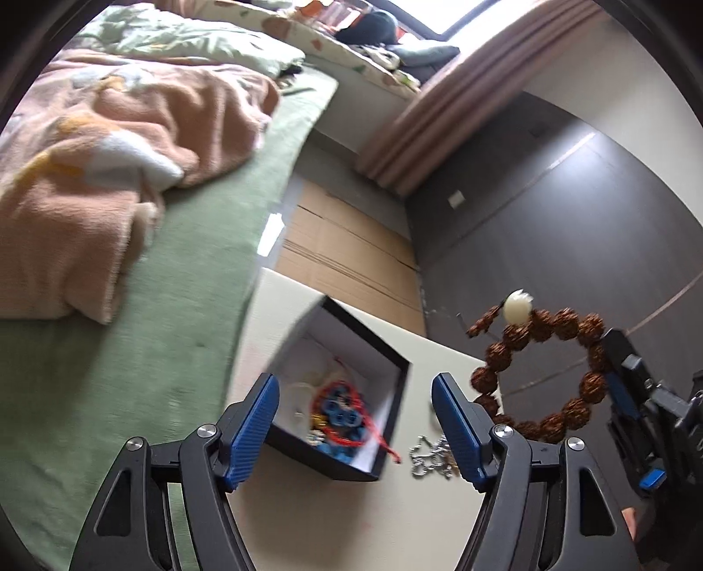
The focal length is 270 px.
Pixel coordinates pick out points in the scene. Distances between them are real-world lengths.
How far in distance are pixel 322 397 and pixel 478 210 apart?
1.202 m

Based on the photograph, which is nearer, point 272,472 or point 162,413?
point 162,413

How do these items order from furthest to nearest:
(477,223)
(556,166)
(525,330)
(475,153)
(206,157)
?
1. (475,153)
2. (477,223)
3. (556,166)
4. (206,157)
5. (525,330)

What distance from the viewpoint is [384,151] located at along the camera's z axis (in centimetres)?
135.8

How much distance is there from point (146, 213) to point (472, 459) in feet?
0.812

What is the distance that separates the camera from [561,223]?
720 mm

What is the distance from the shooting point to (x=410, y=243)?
148.2cm

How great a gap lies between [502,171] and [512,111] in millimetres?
516

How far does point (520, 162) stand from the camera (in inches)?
37.35

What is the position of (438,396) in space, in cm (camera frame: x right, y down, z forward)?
(3.5, 3.8, 10.4)

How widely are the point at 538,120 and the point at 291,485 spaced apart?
1.622 m

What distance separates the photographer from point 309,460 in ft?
0.573

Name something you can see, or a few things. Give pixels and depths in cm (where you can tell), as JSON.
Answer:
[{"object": "desk", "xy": [308, 527], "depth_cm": 16.2}, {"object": "brown bead bracelet", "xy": [545, 374]}]

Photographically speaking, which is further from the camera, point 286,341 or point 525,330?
point 286,341

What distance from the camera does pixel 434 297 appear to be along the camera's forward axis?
3.877ft

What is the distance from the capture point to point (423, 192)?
1572 mm

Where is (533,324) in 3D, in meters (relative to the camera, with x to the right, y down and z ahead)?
(0.104, 0.011, 0.132)

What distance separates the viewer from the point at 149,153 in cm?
15.5
